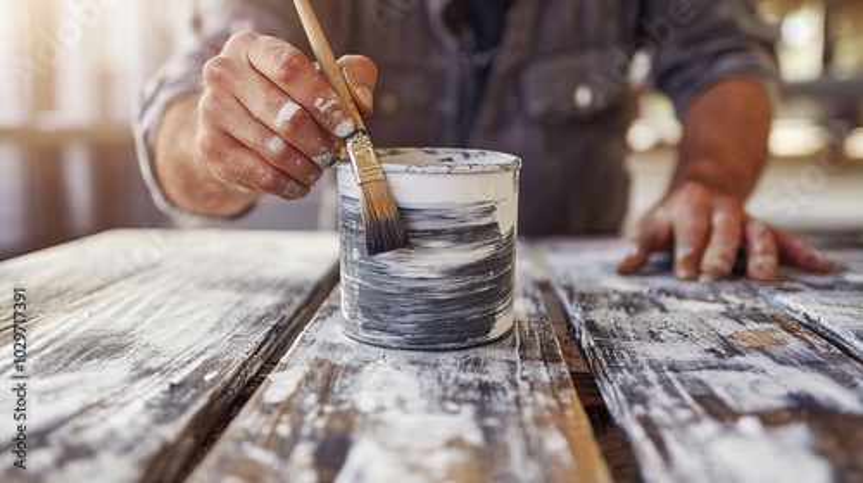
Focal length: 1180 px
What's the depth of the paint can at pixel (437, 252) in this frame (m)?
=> The depth is 0.642 metres.
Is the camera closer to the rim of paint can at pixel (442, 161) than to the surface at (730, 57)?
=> yes
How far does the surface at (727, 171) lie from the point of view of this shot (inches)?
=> Maybe 38.0 inches.
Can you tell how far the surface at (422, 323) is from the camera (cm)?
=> Estimated at 64.9 centimetres.
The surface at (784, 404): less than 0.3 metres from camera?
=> no
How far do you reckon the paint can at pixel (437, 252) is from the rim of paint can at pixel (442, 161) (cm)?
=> About 9.3 centimetres.
